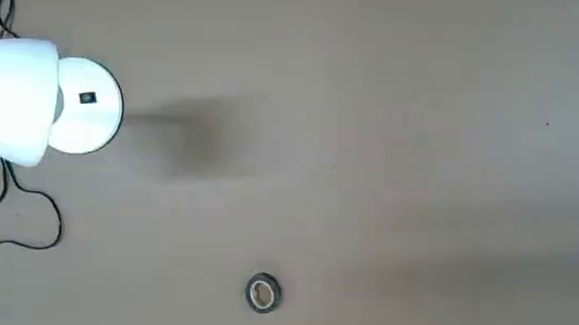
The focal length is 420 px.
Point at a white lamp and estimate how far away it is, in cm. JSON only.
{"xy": [30, 99], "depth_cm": 33.2}
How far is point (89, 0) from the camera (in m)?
0.605
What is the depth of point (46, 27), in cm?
61.3
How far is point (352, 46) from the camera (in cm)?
58.2
